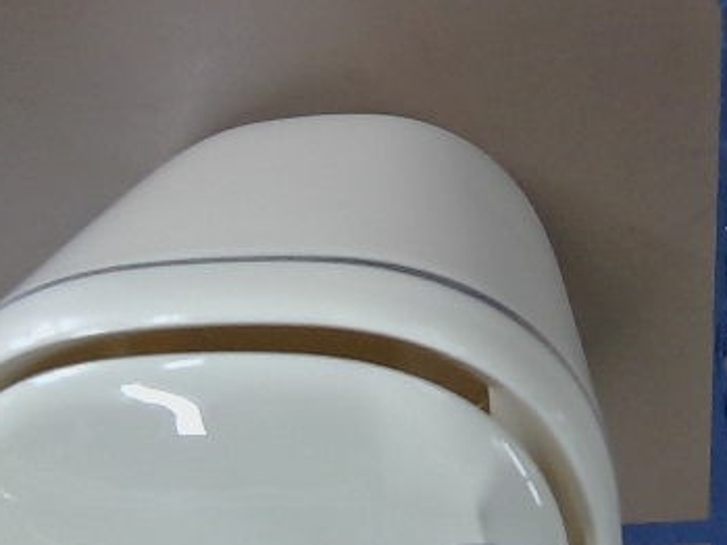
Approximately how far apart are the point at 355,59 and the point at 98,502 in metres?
0.149

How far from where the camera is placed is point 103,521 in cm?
16.3

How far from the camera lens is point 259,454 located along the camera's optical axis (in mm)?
153

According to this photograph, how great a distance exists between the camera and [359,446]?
15.0 cm

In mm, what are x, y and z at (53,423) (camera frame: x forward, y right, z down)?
(154, -48, 23)

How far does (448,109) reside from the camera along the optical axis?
0.271m

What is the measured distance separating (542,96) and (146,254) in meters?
0.146

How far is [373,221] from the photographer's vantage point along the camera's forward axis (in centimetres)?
17.2

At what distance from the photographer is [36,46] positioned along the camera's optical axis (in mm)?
275

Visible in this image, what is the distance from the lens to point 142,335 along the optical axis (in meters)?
0.148

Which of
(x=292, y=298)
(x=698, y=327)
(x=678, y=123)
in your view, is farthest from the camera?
(x=698, y=327)

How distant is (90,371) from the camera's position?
150 mm

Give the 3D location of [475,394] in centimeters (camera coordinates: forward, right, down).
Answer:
(14.9, 1.7, 1.9)

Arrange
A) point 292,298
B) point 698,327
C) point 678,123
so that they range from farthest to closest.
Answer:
point 698,327, point 678,123, point 292,298

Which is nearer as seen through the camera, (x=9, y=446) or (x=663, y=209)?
(x=9, y=446)

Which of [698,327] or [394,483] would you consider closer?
[394,483]

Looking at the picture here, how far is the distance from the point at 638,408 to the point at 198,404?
0.634ft

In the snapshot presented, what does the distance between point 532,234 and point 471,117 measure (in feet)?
0.128

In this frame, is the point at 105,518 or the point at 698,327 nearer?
the point at 105,518

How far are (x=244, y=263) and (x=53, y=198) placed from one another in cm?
16.4

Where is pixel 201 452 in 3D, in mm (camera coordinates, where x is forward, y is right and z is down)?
(154, -25, 28)

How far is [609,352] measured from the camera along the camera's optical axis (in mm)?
297

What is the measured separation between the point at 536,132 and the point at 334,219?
0.117 meters
